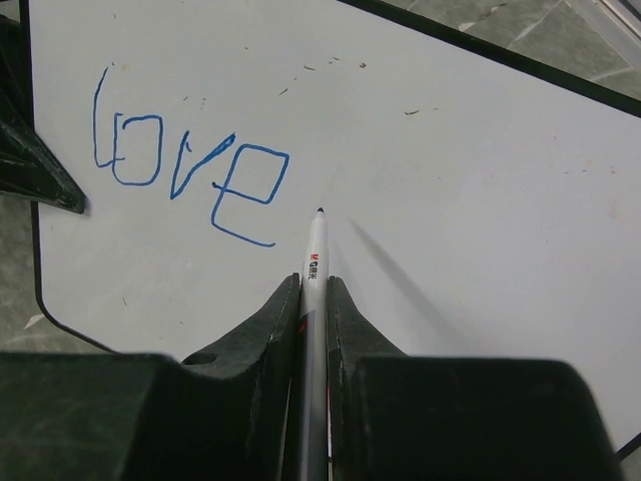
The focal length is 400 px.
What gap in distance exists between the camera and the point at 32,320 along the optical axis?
36.9cm

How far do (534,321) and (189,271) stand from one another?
0.213 meters

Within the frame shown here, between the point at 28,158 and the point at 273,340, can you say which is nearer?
the point at 273,340

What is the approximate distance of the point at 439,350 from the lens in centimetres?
23.8

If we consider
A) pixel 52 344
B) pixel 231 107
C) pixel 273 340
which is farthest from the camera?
pixel 52 344

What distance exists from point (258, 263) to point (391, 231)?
0.281ft

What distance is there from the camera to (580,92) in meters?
0.174

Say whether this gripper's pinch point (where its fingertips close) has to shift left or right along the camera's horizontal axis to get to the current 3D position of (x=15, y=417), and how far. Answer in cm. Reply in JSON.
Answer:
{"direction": "left", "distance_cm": 2.0}

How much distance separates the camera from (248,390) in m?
0.056

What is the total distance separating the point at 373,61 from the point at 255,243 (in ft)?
0.402

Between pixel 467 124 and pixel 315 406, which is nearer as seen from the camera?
pixel 315 406

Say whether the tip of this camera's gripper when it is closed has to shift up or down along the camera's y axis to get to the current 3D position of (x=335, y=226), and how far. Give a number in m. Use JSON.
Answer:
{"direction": "up", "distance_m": 0.025}

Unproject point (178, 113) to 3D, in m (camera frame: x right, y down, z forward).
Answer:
(-0.085, -0.071, 0.223)

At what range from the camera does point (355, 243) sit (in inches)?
8.92

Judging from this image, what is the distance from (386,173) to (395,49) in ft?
0.196

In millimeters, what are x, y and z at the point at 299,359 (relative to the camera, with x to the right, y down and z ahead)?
(-8, 35, 113)

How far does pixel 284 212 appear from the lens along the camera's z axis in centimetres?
23.1

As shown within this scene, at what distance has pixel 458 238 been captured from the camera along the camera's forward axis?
0.691 feet

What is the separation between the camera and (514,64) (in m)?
0.176

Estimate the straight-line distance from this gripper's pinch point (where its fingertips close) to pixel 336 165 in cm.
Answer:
8.6

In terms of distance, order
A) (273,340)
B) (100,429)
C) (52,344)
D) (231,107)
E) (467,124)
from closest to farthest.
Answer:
(100,429) → (273,340) → (467,124) → (231,107) → (52,344)

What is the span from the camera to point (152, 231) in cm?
25.9

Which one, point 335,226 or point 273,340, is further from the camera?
point 335,226

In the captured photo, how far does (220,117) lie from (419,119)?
0.107m

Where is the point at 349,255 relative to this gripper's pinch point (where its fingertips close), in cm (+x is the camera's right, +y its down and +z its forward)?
(1.7, -0.9, 8.1)

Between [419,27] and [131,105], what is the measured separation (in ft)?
0.543

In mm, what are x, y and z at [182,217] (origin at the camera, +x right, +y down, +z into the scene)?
(-92, -13, 249)
